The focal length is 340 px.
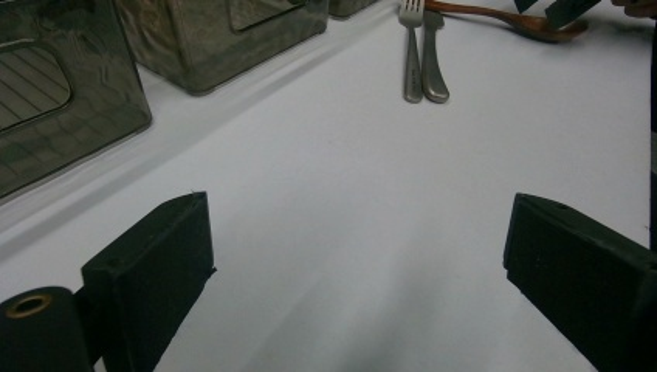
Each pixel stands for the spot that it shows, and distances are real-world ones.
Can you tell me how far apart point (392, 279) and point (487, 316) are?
41 mm

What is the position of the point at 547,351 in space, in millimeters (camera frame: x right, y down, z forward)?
(87, 66, 131)

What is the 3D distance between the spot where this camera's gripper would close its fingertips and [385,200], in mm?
66

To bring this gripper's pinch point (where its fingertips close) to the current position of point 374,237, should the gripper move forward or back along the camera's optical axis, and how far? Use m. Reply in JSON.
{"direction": "forward", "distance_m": 0.048}

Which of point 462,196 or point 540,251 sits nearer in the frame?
point 540,251

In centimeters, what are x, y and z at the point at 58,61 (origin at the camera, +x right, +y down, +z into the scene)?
(-11.7, -5.4, 14.5)

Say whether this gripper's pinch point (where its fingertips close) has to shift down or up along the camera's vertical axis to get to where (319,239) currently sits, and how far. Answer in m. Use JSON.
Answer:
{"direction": "down", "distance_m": 0.019}

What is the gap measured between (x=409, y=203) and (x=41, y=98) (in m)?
0.179

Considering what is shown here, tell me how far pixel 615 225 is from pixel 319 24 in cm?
25.2

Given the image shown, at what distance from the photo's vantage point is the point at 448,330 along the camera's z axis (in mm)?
133

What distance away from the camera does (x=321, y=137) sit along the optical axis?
8.10 inches

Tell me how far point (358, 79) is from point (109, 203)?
0.594 ft

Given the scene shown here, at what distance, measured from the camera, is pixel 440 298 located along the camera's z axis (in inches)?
5.59

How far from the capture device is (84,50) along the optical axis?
15.1 cm

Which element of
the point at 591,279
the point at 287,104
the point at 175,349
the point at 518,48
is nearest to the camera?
the point at 591,279

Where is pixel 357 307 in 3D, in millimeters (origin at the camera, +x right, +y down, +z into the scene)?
(12, 50, 137)

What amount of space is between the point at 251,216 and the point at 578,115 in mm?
248

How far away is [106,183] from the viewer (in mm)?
168

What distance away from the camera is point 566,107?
9.92 inches

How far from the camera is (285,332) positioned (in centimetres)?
12.8

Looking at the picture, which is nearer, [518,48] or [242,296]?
[242,296]

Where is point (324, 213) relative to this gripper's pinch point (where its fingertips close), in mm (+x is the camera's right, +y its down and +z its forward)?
(-12, 7, 55)

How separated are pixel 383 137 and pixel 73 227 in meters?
0.169

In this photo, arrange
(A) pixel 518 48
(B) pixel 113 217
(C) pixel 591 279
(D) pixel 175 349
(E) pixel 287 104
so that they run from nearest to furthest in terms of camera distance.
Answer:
(C) pixel 591 279 < (D) pixel 175 349 < (B) pixel 113 217 < (E) pixel 287 104 < (A) pixel 518 48

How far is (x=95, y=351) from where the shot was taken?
5.5 cm

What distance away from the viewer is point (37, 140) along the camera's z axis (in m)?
0.153

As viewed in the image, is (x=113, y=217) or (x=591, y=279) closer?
(x=591, y=279)
